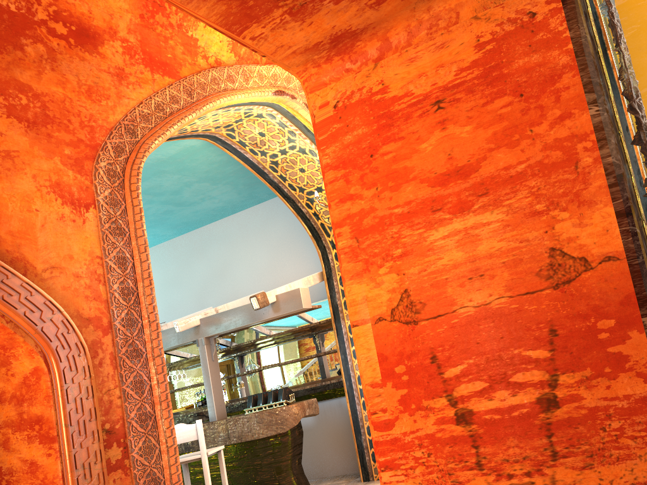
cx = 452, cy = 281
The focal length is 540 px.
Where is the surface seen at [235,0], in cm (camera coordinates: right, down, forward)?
(-71, -90, 172)

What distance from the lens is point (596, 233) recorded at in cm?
176

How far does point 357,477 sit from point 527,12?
6939 mm

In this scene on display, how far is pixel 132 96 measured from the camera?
3.95 meters

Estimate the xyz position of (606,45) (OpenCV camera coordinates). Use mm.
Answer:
(1450, -2291, 5238)

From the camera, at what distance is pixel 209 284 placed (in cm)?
913

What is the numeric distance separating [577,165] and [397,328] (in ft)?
2.86

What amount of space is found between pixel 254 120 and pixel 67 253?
10.1 ft

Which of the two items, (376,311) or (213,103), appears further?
(213,103)

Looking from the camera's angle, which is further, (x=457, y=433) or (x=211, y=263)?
(x=211, y=263)

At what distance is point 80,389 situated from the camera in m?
3.11

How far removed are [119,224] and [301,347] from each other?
16.0 feet

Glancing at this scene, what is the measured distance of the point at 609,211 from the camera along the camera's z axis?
5.71 feet

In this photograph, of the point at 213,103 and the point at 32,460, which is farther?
the point at 213,103

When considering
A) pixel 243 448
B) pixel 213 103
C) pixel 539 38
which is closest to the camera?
pixel 539 38

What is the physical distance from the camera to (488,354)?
189 cm

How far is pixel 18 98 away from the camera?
3.22 meters

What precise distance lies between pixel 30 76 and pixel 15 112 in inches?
11.5

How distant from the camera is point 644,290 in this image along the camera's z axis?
5.57 feet

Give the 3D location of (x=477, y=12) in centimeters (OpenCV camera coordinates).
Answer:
(7, -97, 193)

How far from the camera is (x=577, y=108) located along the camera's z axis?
5.88 ft

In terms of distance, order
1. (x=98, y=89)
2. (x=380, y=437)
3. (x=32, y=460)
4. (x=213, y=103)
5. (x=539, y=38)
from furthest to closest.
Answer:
(x=213, y=103)
(x=98, y=89)
(x=32, y=460)
(x=380, y=437)
(x=539, y=38)

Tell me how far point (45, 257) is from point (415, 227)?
251 cm
